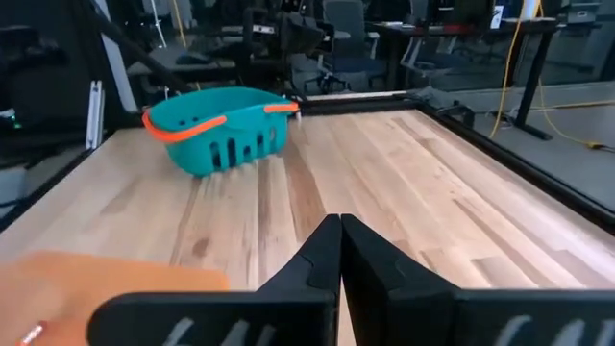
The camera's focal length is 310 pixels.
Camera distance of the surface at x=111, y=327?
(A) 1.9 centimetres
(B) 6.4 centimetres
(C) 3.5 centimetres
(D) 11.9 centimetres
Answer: (C) 3.5 centimetres
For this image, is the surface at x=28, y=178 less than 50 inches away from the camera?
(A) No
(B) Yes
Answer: (B) Yes
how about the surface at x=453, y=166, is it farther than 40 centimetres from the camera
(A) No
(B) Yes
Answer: (B) Yes
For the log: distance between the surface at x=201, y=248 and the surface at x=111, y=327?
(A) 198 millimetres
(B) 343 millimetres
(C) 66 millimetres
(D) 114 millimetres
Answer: (B) 343 millimetres
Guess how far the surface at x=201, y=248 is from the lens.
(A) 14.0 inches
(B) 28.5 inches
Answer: (A) 14.0 inches
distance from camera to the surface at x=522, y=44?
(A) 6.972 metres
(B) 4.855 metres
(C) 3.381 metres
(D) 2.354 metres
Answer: (C) 3.381 metres
